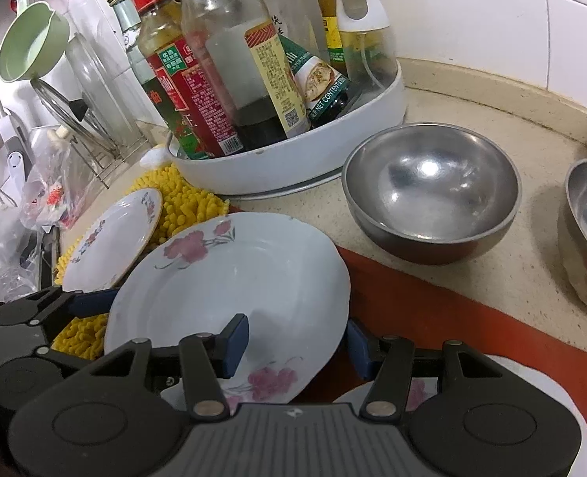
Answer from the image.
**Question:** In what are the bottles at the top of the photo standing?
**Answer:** The bottles are standing in a white, low-rimmed tray.

**Question:** Assess if the point at (470, 321) is at a larger distance from the camera than the point at (364, 19).
**Answer:** Nope.

**Question:** depth of the red mat at (449, 322)
Measure in centimeters. Number only.
**Answer:** 14.8

**Question:** I'd like the distance from the camera to the point at (229, 47). Measure in centimeters. Number only.
**Answer:** 17.7

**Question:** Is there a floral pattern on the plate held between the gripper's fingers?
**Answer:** Yes, the plate bears a pink floral pattern.

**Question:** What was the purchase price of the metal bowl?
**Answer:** Cannot be determined from the photo.

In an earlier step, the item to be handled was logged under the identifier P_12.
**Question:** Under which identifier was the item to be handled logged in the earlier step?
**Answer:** The item was logged under the identifier P_12.

